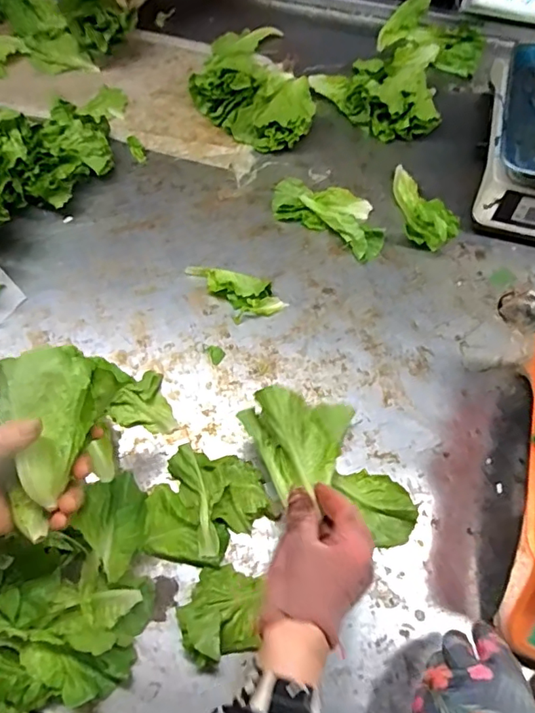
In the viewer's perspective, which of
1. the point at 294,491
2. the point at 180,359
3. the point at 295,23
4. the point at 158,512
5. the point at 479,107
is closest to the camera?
the point at 294,491

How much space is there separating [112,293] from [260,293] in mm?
182

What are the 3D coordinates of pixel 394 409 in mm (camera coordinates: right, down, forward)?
(138, 57, 576)

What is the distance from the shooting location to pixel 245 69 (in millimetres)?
735

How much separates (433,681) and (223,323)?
399mm

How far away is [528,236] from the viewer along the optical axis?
2.200 ft

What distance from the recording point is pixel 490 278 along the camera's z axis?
65.6 centimetres

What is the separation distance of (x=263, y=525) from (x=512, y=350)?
348 millimetres

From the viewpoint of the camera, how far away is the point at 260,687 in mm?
342

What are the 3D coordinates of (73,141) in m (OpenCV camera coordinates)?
(-0.260, -0.288, 0.680)

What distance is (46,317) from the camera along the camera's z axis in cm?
60.9

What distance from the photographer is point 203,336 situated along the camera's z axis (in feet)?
1.99

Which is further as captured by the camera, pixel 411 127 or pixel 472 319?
pixel 411 127

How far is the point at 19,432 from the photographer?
0.36 meters

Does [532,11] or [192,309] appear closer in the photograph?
[192,309]

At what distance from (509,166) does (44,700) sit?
0.70 metres

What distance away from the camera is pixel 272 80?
29.80 inches

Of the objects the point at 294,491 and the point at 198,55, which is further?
the point at 198,55

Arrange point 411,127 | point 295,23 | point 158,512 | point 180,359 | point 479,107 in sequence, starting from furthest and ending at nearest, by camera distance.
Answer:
1. point 295,23
2. point 479,107
3. point 411,127
4. point 180,359
5. point 158,512

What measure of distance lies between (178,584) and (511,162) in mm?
579

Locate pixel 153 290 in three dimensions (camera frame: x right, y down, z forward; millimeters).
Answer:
(-142, -81, 634)

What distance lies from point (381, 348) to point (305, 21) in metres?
0.64

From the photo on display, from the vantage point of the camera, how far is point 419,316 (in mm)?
630
